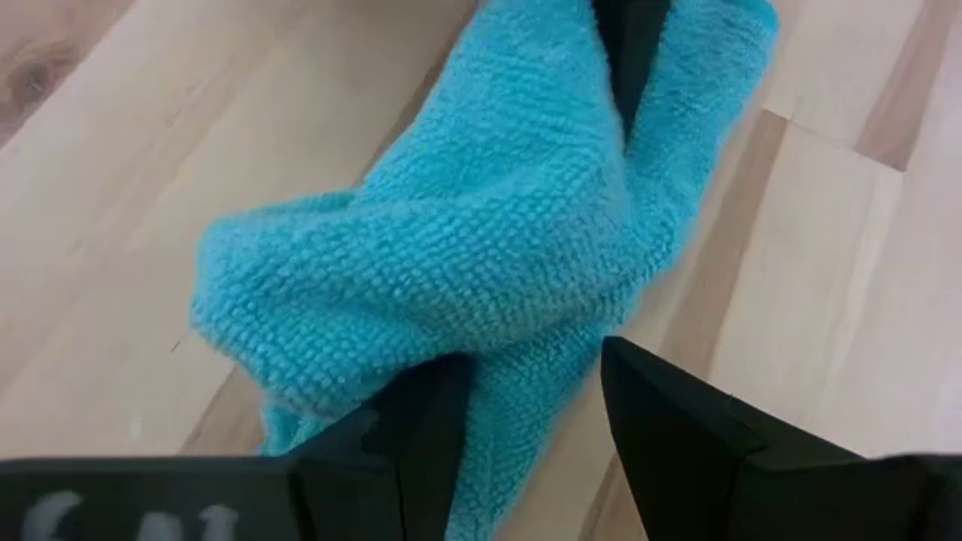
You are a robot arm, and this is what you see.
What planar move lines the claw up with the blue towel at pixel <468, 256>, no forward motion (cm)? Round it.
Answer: Left: 1 cm, then up: 3 cm
